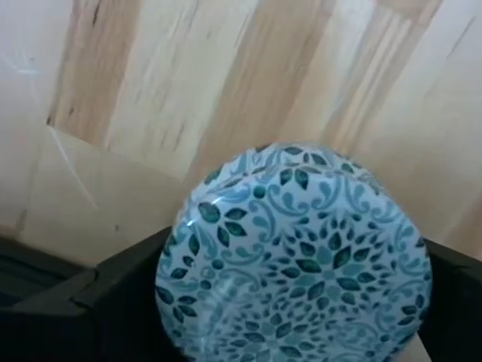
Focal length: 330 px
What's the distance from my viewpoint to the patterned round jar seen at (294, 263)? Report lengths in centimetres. 7.0 centimetres or so.
